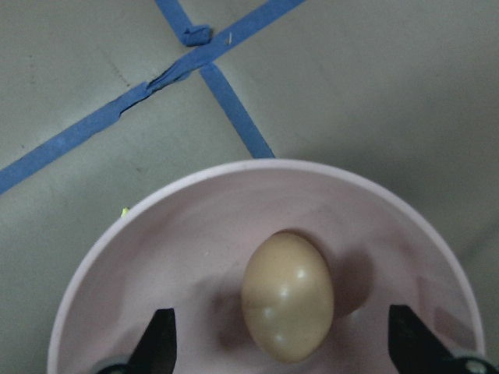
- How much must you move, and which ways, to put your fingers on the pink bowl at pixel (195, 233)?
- 4 centimeters to the left, 4 centimeters up and 1 centimeter forward
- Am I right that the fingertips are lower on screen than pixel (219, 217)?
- yes
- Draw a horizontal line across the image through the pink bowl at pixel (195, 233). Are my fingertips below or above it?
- below
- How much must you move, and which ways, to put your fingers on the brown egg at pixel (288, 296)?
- 0 centimeters to the right, 1 centimeter up and 0 centimeters back
